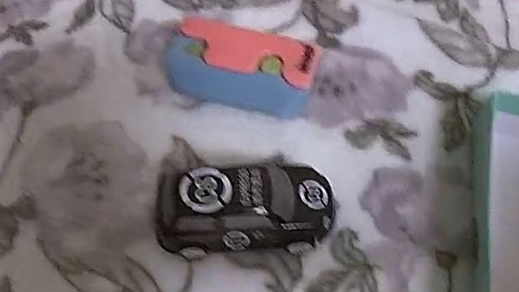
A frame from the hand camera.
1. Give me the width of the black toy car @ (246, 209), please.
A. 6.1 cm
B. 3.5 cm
B
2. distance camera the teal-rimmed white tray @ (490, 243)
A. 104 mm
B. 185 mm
B
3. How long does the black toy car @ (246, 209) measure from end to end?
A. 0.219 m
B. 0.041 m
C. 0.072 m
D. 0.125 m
C
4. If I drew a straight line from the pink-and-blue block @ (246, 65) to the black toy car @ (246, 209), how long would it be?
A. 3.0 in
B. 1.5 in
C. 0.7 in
A
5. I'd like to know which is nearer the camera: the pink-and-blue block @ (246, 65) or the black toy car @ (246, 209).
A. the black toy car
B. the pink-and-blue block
A
